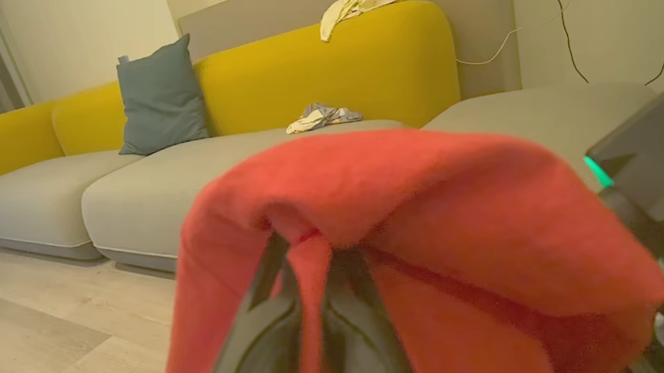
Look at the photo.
is the point at (310,41) behind the point at (51,3) depth-wise
Return a boolean. false
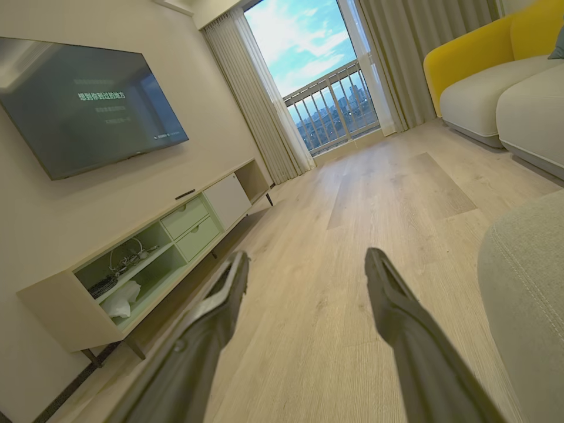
is the point at (35,344) behind the point at (461,230) depth-wise
Return a boolean. true
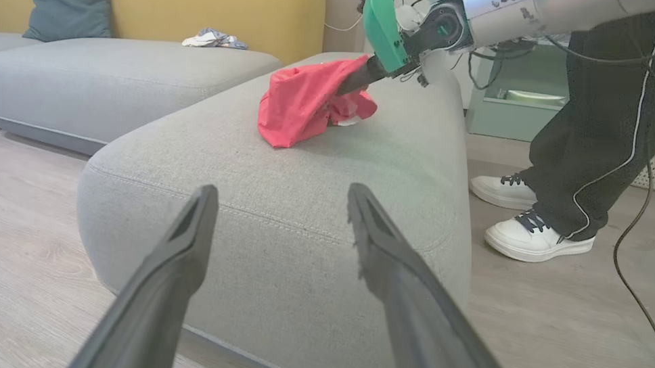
is the point at (182,93) behind the point at (484,157) depth-wise
Return a boolean. false
